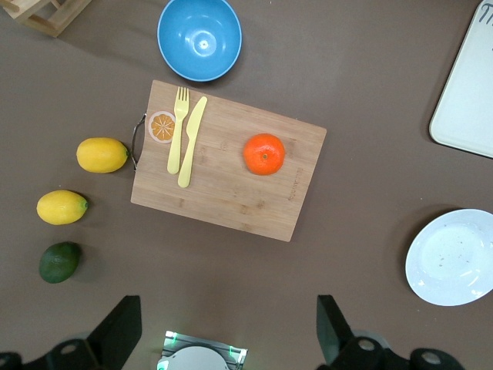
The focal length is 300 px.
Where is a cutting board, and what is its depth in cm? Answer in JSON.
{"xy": [225, 196], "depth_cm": 58.8}
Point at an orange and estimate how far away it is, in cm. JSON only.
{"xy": [264, 152], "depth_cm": 50.7}
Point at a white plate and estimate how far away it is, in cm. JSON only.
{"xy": [449, 261], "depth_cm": 64.5}
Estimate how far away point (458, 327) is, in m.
0.692
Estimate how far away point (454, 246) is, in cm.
63.6
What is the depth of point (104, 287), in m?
0.642
